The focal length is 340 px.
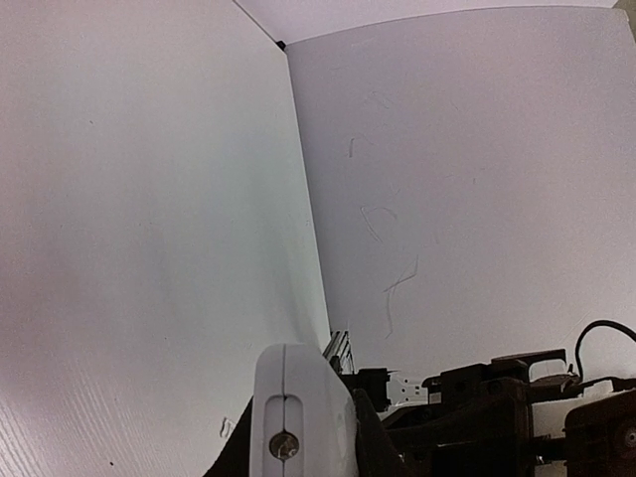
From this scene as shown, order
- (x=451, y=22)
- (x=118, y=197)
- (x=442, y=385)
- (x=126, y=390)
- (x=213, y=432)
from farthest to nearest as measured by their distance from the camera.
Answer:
(x=451, y=22) > (x=213, y=432) > (x=118, y=197) > (x=126, y=390) > (x=442, y=385)

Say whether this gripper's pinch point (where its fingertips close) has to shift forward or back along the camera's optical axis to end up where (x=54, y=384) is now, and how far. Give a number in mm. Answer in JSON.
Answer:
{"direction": "forward", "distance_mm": 68}

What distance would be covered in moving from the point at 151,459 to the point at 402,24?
0.92 meters

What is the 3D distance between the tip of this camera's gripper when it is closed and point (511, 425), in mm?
95

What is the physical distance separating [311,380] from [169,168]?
30.6 cm

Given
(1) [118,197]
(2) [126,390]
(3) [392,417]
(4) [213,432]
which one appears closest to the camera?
(3) [392,417]

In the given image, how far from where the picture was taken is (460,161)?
0.70m

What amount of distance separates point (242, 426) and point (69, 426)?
0.19 m

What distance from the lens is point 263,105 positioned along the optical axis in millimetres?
584

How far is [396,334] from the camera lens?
0.79 metres

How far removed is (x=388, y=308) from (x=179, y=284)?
0.59m

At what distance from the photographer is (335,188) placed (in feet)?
2.58

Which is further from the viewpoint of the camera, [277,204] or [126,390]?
[277,204]

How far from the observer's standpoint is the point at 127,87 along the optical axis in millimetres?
263

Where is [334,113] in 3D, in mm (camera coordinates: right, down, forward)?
(61, -282, 764)

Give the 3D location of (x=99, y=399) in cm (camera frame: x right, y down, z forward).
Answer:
(-15.2, 12.1, 19.3)

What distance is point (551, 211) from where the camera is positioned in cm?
65.0

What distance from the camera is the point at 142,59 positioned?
0.28 meters

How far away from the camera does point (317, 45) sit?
0.75 m

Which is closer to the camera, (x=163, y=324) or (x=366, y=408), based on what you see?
(x=366, y=408)

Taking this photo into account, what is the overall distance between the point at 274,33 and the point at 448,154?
0.50 m

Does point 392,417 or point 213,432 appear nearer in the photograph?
point 392,417

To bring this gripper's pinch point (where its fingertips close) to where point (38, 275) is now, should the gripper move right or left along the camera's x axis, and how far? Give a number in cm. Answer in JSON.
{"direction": "left", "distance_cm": 17.3}

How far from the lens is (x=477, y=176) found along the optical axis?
69.5cm

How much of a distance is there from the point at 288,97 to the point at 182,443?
69.8 centimetres

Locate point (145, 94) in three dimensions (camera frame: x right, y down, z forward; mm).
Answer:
(-160, -136, 288)

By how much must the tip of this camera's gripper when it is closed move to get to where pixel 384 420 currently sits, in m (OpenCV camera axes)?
(0.036, 0.037, 0.049)
